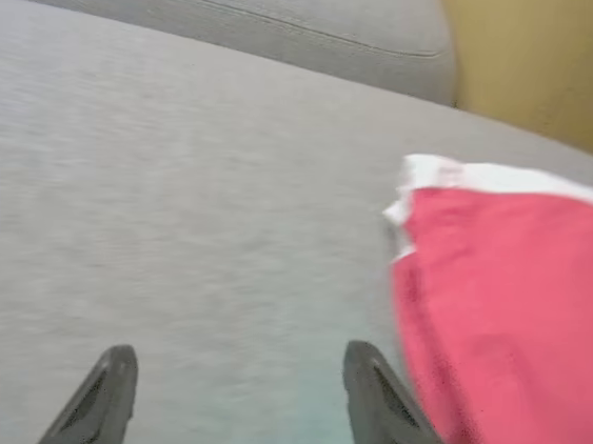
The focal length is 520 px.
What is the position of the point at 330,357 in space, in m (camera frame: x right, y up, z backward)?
(0.011, -0.042, -0.161)

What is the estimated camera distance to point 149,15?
0.440 metres

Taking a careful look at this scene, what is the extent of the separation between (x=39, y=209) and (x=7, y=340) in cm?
5.3

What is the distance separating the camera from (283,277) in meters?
0.180

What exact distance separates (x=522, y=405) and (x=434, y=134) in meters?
0.195

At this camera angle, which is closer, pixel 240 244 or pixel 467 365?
pixel 467 365

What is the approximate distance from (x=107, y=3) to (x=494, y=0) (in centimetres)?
34.2

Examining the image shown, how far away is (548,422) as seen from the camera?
0.128 m

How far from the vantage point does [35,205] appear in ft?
0.552

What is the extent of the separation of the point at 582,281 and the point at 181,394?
0.125 m

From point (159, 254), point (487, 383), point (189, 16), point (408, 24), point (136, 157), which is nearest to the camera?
point (487, 383)

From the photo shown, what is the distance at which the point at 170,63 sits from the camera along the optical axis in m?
0.274

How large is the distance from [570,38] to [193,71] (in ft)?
1.030

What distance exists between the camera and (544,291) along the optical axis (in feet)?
0.536

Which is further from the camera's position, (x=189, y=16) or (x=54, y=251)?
(x=189, y=16)

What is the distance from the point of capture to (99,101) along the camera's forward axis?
0.228 metres

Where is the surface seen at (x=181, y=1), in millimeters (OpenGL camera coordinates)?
(-94, 175, -445)

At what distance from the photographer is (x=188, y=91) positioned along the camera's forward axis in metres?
0.259

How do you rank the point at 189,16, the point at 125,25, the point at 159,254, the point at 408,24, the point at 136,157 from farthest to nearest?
the point at 408,24 → the point at 189,16 → the point at 125,25 → the point at 136,157 → the point at 159,254

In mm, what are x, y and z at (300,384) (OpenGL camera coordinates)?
(2, -48, -149)

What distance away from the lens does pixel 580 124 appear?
0.460 m

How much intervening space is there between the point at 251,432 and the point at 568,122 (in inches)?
16.62

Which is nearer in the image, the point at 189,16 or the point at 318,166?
the point at 318,166
